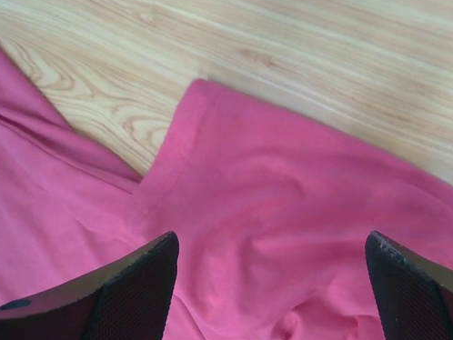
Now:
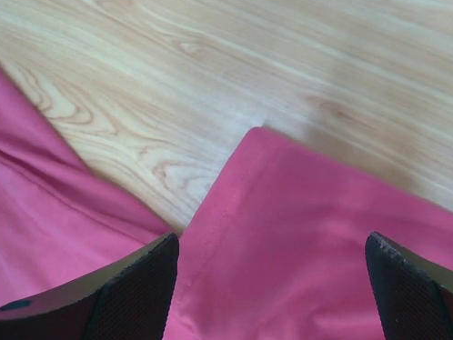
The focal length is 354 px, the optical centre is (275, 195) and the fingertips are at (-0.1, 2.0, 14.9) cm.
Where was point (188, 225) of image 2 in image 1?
[150, 168]
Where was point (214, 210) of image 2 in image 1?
[170, 154]
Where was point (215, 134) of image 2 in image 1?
[170, 89]
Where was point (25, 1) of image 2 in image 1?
out of view
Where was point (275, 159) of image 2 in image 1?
[215, 105]
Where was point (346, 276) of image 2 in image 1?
[280, 205]
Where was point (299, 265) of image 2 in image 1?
[241, 197]
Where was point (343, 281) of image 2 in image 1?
[279, 209]
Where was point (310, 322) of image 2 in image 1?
[249, 244]
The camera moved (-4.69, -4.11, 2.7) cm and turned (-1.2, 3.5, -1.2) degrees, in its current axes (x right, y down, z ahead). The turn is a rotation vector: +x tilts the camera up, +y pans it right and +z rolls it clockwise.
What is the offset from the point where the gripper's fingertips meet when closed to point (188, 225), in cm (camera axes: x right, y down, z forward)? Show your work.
In image 1: (150, 168)
Lens distortion: small
With the camera's turn undone = (150, 168) rotated by (1.2, -3.5, 1.2) degrees = (126, 157)
Disparity in y = 157 − 225 = -68 px
Pixels from centre = 157 − 195 = -38 px
Depth = (focal length × move down − pixels from centre × move ahead) ÷ disparity = (354 × (-4.11) − (-38) × 2.7) ÷ (-68) = (-1454.94 − (-102.6)) ÷ (-68) = -1352.34 ÷ (-68) = 19.9 cm
Right of the camera = (x − centre x) × depth ÷ focal length = (188 − 275) × 19.9 ÷ 354 = -4.9 cm
Down from the camera = (y − centre y) × depth ÷ focal length = (225 − 195) × 19.9 ÷ 354 = 1.7 cm
From the fingertips = (right, down, depth) − fingertips = (-4.9, 1.7, 19.9) − (-0.1, 2.0, 14.9) = (-4.8, -0.3, 5.0) cm
Would the fingertips close on that exact spot? no
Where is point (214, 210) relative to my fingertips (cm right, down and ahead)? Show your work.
In image 1: (170, 154)
Lens distortion: small
With the camera's turn undone = (170, 154) rotated by (1.2, -3.5, 1.2) degrees = (147, 143)
Disparity in x = 147 − 214 = -67 px
Pixels from centre = 147 − 275 = -128 px
Depth = (focal length × move right − pixels from centre × move ahead) ÷ disparity = (354 × (-4.69) − (-128) × 2.7) ÷ (-67) = (-1660.26 − (-345.6)) ÷ (-67) = -1314.66 ÷ (-67) = 19.6 cm
Right of the camera = (x − centre x) × depth ÷ focal length = (214 − 275) × 19.6 ÷ 354 = -3.4 cm
Down from the camera = (y − centre y) × depth ÷ focal length = (210 − 195) × 19.6 ÷ 354 = 0.8 cm
From the fingertips = (right, down, depth) − fingertips = (-3.4, 0.8, 19.6) − (-0.1, 2.0, 14.9) = (-3.3, -1.2, 4.7) cm
Would the fingertips close on that exact spot? no
